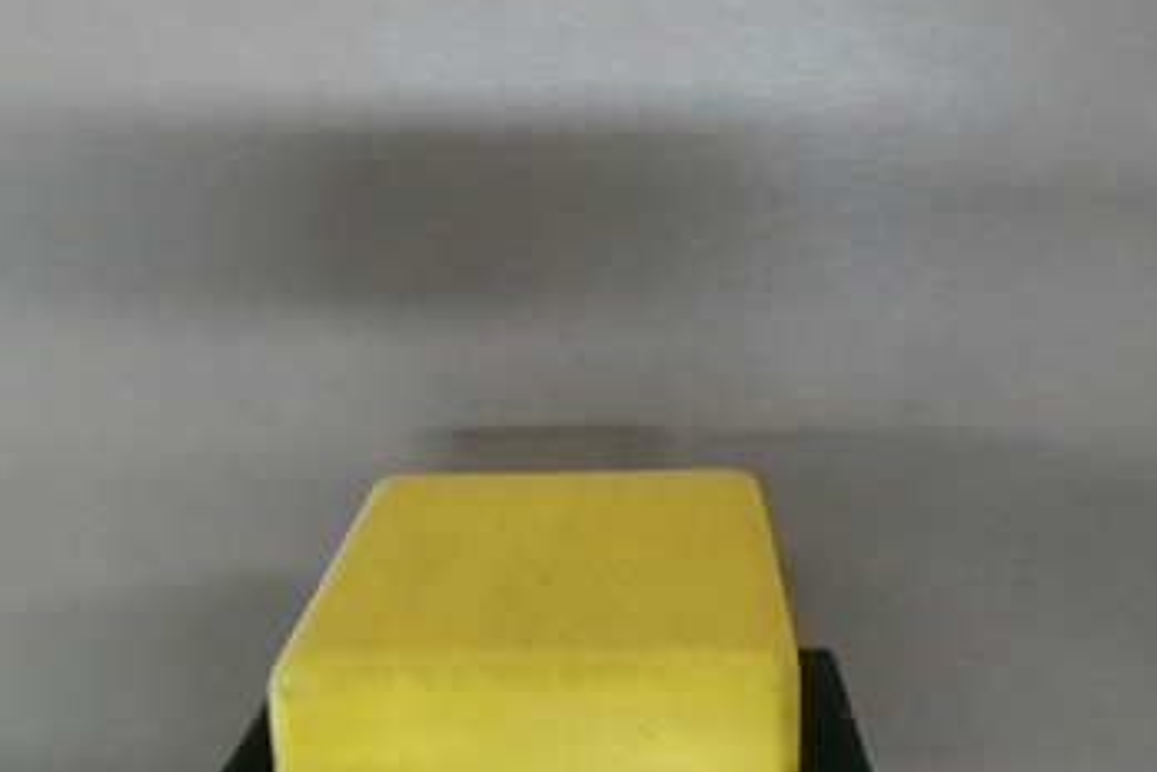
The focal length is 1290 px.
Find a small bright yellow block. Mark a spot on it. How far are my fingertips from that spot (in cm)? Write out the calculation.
Where the fingertips would meet: pixel (561, 713), depth ≈ 16.4 cm
Small bright yellow block: pixel (540, 690), depth ≈ 12.0 cm
Forward = object depth − fingertip depth = 12.0 − 16.4 = -4.4 cm
Right of the fingertips ≈ 0.1 cm
Down from the fingertips ≈ -1.8 cm
Total distance = √(forward² + right² + down²) = √((-4.4)² + 0.1² + (-1.8)²) = 4.8 cm
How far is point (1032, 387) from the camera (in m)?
0.200
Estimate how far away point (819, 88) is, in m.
0.198
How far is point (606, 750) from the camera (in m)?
0.120
